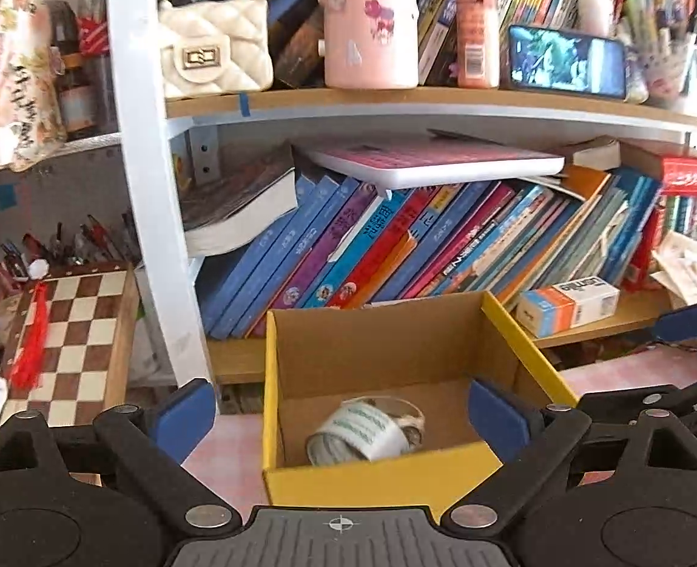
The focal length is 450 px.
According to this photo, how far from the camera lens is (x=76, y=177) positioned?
24.58 inches

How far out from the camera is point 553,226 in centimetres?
54.8

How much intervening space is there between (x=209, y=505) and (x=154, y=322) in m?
0.50

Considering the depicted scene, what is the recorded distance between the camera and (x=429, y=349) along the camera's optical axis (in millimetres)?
503

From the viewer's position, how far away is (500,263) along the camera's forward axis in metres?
0.56

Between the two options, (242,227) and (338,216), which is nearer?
(242,227)

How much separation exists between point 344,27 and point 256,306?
1.084 feet

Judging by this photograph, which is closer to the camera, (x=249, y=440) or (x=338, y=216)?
(x=249, y=440)

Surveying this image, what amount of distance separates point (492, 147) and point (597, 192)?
0.16 metres

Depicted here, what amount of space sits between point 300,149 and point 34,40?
13.76 inches

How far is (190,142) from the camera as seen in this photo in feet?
2.03

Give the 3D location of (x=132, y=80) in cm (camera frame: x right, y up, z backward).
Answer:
(-18.3, 17.2, -32.6)

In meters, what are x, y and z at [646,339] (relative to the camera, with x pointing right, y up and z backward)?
(0.446, -0.085, -0.569)

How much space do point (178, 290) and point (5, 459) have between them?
0.36 metres

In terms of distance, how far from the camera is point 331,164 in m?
0.47

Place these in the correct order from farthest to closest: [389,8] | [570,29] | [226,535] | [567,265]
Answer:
[567,265] > [570,29] > [389,8] > [226,535]

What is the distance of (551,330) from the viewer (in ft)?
1.74

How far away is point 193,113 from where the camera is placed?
368mm

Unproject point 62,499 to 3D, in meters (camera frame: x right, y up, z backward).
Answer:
(-0.046, -0.035, -0.056)

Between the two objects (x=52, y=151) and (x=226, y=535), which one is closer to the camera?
(x=226, y=535)

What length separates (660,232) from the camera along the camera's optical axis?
1.872ft

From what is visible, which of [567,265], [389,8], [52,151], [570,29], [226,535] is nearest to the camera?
[226,535]

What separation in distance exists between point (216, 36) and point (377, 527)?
39.5 centimetres
